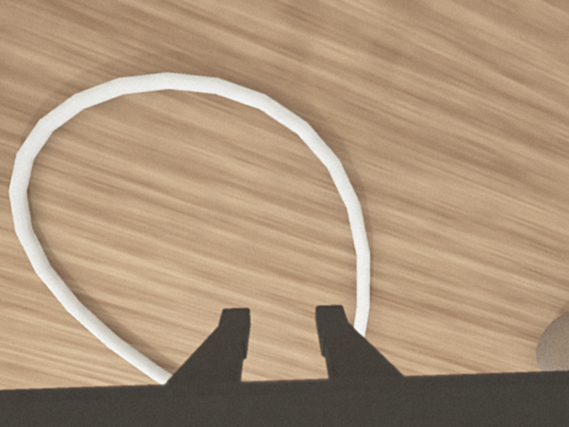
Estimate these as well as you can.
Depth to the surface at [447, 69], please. 15 cm
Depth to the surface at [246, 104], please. 15 cm
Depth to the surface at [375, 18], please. 14 cm
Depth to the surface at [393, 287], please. 18 cm
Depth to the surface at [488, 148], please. 16 cm
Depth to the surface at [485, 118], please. 16 cm
